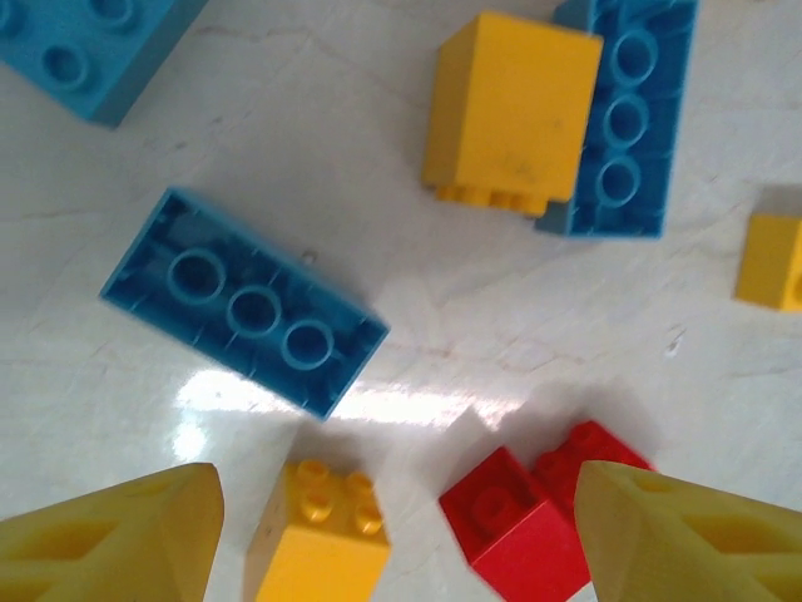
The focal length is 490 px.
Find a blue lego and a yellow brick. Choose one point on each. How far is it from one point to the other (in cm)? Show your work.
Blue lego: pixel (196, 276), depth ≈ 12.6 cm
Yellow brick: pixel (516, 78), depth ≈ 11.4 cm
Difference across the image ≈ 9.2 cm
Depth difference = 12.6 - 11.4 = 1.2 cm
Straight-line distance = √(difference across the image² + depth difference²) = √(9.2² + 1.2²) = 9.3 cm
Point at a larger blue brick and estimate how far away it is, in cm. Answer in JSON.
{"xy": [619, 200], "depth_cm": 13.8}
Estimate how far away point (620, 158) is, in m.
0.14
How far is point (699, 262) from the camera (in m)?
0.17
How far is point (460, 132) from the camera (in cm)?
11.5
